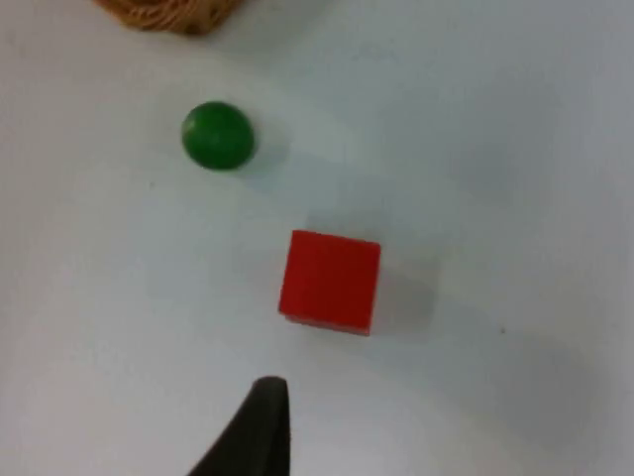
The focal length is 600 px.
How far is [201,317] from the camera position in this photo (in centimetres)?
37.4

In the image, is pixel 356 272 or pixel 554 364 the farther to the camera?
pixel 554 364

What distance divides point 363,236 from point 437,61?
0.429 feet

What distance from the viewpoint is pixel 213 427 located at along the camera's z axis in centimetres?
35.7

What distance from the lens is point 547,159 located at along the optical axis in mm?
383

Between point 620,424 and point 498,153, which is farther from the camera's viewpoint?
point 498,153

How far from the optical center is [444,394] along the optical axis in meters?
0.352

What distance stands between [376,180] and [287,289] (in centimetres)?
10.8

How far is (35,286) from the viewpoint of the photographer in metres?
0.387

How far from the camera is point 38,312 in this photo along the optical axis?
0.383 metres

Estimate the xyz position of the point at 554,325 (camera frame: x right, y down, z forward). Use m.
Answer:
(0.140, 0.041, 0.357)

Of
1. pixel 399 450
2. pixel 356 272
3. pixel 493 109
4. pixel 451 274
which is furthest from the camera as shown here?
pixel 493 109

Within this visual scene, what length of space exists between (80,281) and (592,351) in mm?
313

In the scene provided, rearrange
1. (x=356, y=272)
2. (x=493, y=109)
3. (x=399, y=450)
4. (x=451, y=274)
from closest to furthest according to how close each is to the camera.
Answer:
(x=356, y=272)
(x=399, y=450)
(x=451, y=274)
(x=493, y=109)

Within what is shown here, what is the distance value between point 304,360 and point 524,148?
7.58 inches

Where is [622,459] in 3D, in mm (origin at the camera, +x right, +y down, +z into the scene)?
(169, 113, 336)

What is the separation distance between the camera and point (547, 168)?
0.381 meters

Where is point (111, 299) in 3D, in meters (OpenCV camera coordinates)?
(-0.128, 0.028, 0.381)

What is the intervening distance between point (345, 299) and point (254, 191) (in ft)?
0.370

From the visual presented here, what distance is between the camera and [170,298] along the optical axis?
1.241 feet

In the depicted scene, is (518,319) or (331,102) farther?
(331,102)

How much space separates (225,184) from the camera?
394 mm

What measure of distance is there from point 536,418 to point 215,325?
0.195 m
